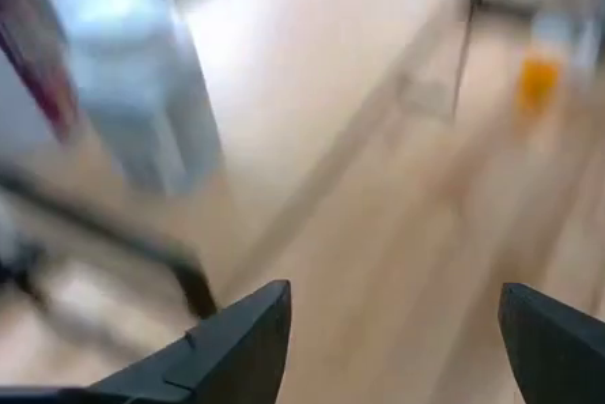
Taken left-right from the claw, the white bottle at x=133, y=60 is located 118 millimetres to the left.
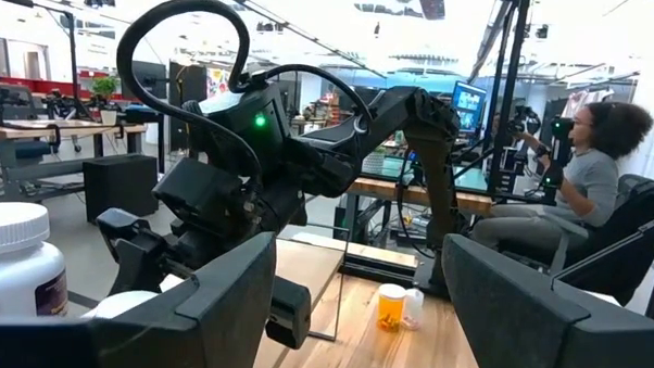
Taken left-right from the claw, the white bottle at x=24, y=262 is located 229 millimetres to the left.
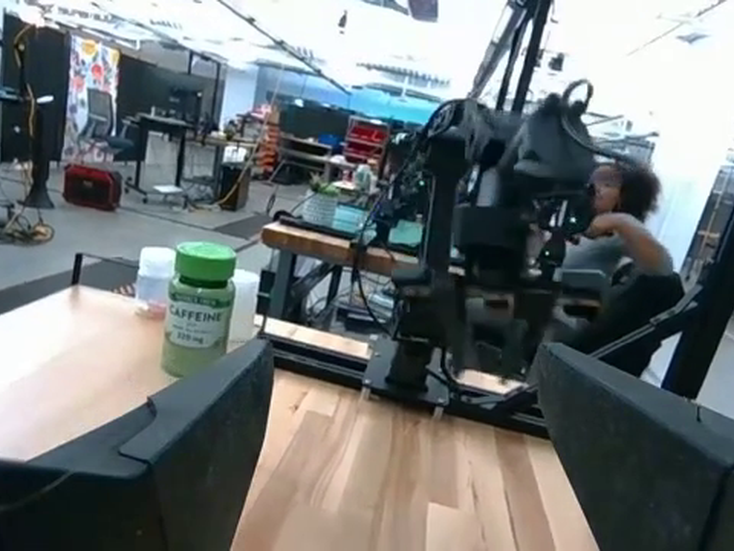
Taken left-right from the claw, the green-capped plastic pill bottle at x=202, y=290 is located 137 millimetres to the left.
